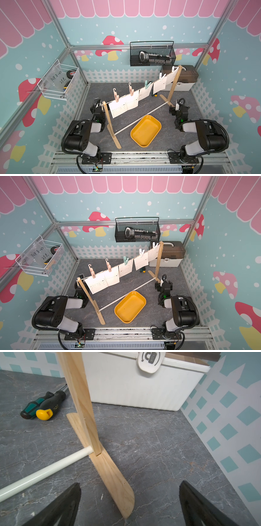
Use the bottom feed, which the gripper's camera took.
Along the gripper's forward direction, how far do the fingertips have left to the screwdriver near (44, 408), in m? 0.149 m
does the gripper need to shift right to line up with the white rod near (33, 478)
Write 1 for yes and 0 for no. 0
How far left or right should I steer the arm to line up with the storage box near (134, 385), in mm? Right: 15 mm
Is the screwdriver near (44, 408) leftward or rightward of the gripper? Left
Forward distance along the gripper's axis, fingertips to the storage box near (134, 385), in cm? 22.3 cm
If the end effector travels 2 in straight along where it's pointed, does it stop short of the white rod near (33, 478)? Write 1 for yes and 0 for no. 0
